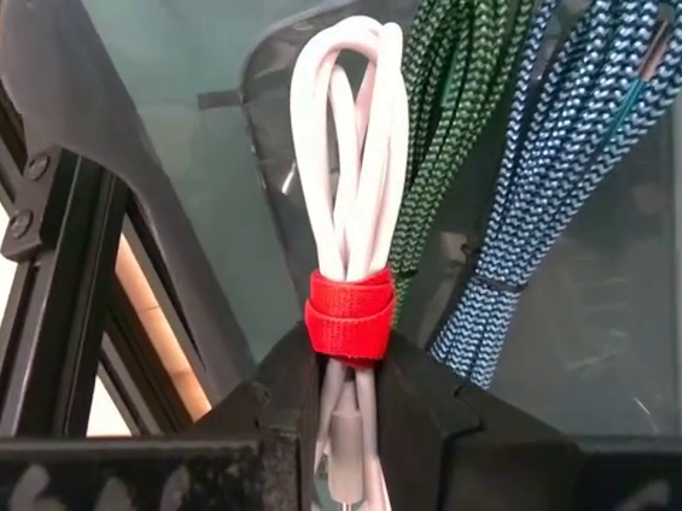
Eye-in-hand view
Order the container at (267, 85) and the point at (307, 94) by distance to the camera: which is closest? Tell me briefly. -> The point at (307, 94) is closest.
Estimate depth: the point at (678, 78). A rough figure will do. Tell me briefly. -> Somewhere near 5in.
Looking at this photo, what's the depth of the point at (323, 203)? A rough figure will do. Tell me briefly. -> Roughly 4in from the viewpoint.
